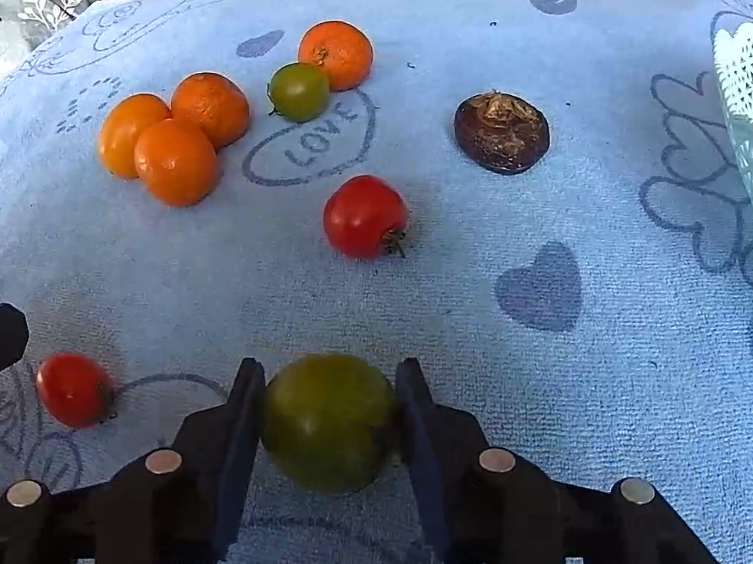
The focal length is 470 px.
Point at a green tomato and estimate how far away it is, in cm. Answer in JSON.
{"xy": [326, 422], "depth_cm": 9.8}
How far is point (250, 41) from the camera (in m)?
0.307
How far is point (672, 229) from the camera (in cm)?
14.7
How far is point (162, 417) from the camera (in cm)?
14.2
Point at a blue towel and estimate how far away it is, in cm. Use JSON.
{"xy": [485, 366], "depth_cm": 13.4}
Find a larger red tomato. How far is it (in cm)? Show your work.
Pixel: (364, 216)
Edge pixels: (323, 233), (404, 202)
Size in the image = sqrt((404 - 323)**2 + (233 - 202)**2) = 87 px
Physical size ~ 3.0 cm
Distance = focal length * physical size / size in the image = 470 * 3.0 / 87 = 16.2 cm
